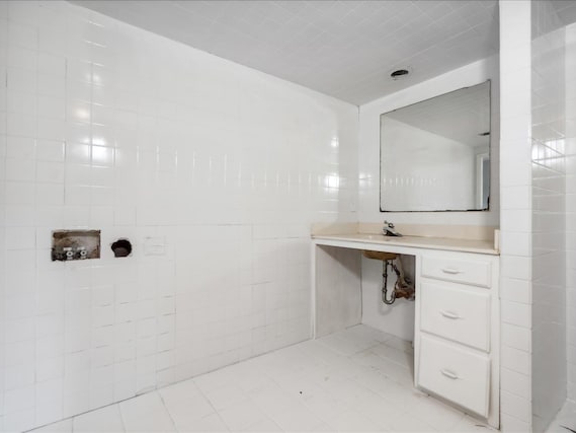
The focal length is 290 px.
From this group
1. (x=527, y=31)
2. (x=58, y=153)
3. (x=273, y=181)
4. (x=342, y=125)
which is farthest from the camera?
(x=342, y=125)

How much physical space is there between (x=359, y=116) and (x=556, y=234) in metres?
1.90

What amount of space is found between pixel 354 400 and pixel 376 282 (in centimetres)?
125

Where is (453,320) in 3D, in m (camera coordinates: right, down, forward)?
(0.89, 0.56, 1.55)

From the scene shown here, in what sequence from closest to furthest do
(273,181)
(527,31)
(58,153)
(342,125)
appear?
(527,31) < (58,153) < (273,181) < (342,125)

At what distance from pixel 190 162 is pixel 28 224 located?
863mm

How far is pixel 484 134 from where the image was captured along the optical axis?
6.67 ft

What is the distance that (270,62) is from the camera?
2.11 m

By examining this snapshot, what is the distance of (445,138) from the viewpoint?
2.27 m

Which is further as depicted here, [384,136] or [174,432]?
[384,136]

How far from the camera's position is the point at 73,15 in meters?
1.58

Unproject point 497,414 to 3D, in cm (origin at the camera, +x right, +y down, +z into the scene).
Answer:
(102, 96, 139)

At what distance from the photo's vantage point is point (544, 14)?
4.58 feet

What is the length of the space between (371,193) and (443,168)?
70 cm

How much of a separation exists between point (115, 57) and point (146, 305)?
1.42 m

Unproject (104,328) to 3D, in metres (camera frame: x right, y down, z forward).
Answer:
(-1.00, 0.61, 1.64)

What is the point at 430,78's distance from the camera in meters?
2.30

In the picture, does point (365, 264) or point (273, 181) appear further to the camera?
point (365, 264)

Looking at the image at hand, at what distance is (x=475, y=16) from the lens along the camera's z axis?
1.58m

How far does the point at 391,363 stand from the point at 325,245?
102cm

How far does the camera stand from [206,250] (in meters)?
1.98

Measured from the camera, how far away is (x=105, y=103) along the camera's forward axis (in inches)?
65.3

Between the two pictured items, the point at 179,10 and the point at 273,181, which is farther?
the point at 273,181
